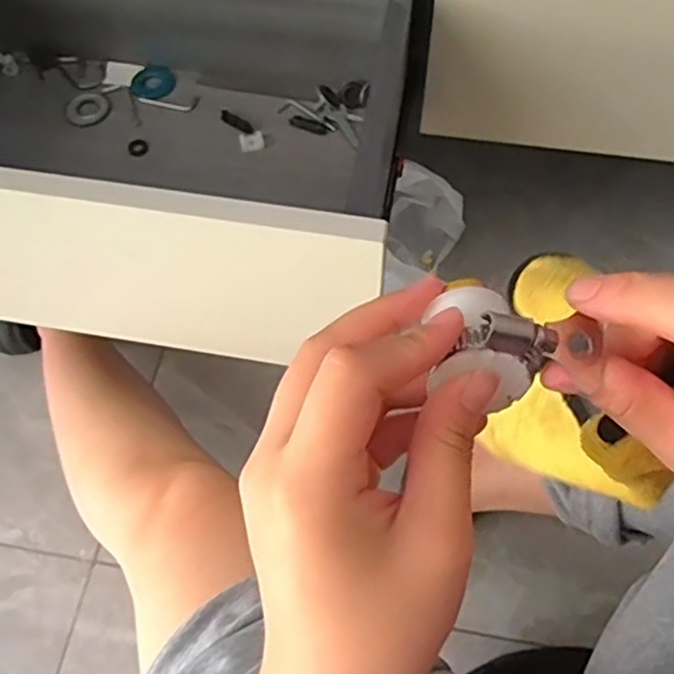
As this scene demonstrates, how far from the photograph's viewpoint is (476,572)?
733 mm

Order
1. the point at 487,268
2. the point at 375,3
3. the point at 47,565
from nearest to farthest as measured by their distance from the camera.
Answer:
the point at 375,3
the point at 47,565
the point at 487,268

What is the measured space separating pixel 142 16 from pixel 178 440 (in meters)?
0.418

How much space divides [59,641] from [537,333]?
27.87 inches

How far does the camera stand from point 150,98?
2.282 ft

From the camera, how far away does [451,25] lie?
59.5cm

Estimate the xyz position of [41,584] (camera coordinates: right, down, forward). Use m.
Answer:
(-0.323, 0.271, 0.740)

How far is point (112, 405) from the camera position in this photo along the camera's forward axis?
62.8 cm

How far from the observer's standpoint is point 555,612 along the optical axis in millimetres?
721

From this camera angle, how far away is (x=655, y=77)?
1.999 feet

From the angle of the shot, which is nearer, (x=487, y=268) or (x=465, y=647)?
(x=465, y=647)

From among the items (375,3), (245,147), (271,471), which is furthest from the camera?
(245,147)

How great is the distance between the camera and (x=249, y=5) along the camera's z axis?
24.80 inches

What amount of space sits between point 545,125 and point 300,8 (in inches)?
10.61

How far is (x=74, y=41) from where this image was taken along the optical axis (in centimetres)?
70.0

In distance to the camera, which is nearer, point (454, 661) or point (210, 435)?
point (454, 661)

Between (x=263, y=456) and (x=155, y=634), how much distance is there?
361 millimetres

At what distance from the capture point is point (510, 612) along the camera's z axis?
71.9 cm

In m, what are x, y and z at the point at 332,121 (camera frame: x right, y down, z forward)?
(-0.005, -0.217, 0.671)

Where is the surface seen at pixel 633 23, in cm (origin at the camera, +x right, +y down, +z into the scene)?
(25.1, -26.6, 56.1)

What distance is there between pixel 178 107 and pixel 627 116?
45.2 centimetres

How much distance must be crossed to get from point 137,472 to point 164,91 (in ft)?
1.299

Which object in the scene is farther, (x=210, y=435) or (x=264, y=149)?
(x=210, y=435)
